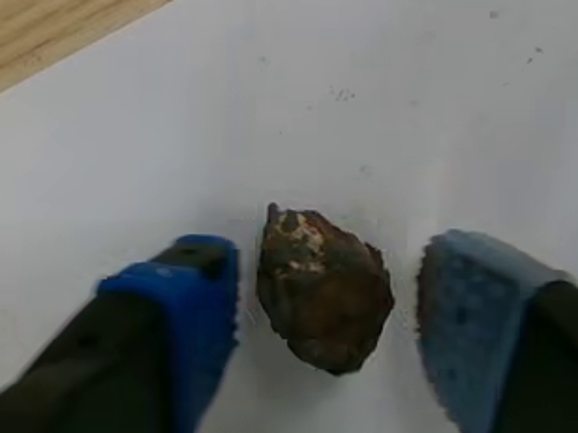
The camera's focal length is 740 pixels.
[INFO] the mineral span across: 2.4 cm
